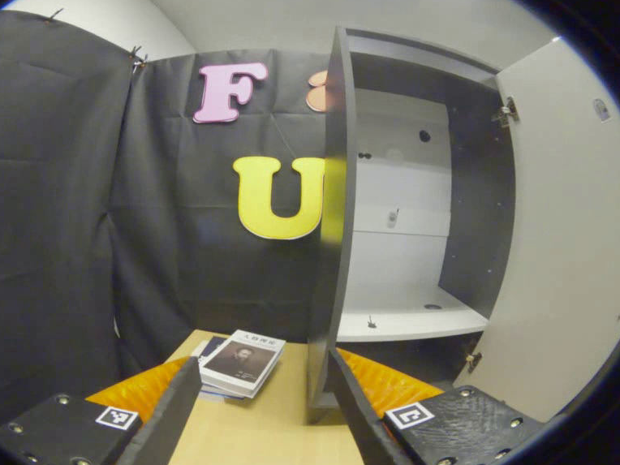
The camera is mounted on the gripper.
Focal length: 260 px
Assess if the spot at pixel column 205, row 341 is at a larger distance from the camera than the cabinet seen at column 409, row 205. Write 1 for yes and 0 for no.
1
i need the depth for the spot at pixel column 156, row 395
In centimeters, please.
8
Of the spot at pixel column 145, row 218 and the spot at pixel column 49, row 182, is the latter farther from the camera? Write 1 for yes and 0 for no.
0
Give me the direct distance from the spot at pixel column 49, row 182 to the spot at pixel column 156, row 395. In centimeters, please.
97
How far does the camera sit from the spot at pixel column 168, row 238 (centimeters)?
87
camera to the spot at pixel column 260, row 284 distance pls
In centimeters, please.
91
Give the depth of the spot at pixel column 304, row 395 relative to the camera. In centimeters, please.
62
